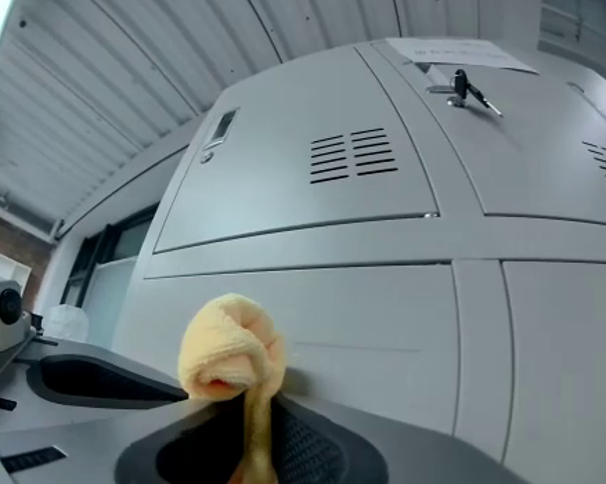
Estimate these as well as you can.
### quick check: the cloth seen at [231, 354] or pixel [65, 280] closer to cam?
It's the cloth seen at [231, 354].

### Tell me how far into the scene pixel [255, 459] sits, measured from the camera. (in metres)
0.069 metres or so.

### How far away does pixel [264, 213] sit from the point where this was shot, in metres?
Roughly 0.171 metres from the viewpoint.

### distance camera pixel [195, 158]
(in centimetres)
It's roughly 28.0 centimetres from the lens.

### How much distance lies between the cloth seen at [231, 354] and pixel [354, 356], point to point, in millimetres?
Around 64 millimetres.

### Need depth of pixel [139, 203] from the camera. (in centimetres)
190.7 centimetres or so.

